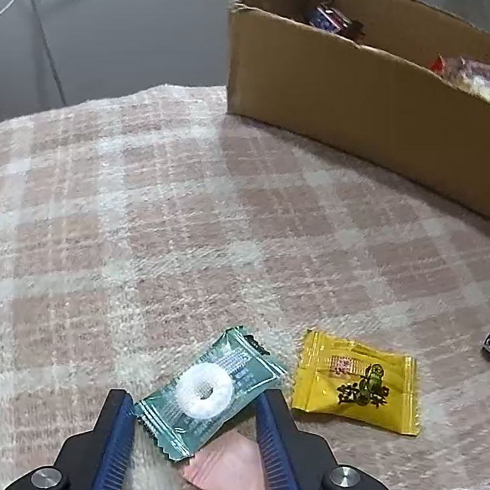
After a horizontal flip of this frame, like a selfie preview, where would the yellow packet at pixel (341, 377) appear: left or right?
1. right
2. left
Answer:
2
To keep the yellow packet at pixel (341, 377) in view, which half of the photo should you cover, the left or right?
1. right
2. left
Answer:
2
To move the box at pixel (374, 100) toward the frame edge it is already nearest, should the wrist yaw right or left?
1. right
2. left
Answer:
2
